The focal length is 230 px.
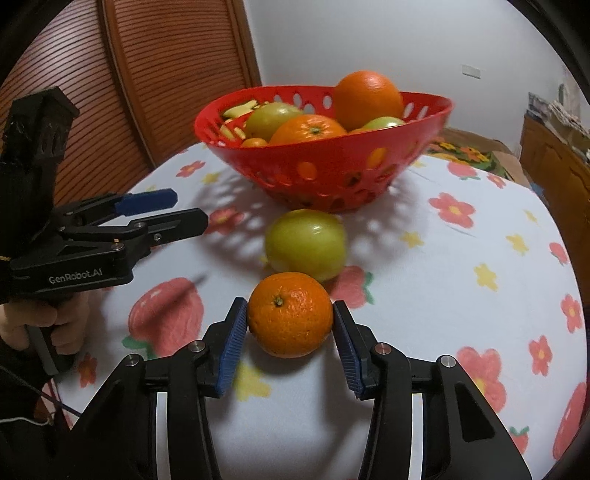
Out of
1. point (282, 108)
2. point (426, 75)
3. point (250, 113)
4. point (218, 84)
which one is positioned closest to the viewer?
point (282, 108)

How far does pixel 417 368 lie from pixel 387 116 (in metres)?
0.205

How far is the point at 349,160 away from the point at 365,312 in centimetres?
9.3

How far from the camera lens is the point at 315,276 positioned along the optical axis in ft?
0.441

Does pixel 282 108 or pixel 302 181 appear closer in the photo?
pixel 302 181

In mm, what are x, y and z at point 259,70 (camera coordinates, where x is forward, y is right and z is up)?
(1724, -283, 1688)

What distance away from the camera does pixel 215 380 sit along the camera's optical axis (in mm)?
62

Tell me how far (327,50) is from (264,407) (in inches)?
85.17

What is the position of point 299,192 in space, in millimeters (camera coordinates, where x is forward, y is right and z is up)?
(161, 8, 38)

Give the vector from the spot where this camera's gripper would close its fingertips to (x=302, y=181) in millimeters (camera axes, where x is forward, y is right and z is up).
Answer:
(13, 8, 77)

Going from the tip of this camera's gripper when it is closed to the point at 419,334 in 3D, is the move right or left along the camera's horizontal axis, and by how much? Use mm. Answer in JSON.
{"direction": "right", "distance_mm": 80}

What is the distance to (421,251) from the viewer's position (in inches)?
6.19

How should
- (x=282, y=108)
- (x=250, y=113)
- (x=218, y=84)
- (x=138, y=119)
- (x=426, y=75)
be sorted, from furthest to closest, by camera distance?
(x=426, y=75), (x=218, y=84), (x=138, y=119), (x=250, y=113), (x=282, y=108)

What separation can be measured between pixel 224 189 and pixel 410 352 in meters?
0.255

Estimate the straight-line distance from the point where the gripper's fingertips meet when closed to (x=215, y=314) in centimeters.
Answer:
5.8

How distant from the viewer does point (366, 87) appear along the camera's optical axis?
17.0 centimetres

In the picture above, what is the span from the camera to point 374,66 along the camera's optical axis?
1325mm

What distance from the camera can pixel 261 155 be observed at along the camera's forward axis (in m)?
0.121

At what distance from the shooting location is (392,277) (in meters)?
0.147

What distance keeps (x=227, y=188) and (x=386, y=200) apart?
183 mm

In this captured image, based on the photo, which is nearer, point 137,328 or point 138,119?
point 137,328

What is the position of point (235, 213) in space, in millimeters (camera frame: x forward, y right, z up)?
(227, -54, 32)

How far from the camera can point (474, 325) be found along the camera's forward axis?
0.107m

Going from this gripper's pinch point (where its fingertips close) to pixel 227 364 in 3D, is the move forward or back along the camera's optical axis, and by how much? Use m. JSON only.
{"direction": "back", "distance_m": 0.055}

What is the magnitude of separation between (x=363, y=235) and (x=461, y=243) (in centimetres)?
9.1

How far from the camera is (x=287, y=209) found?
21.7 cm

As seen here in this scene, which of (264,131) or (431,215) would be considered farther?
(264,131)
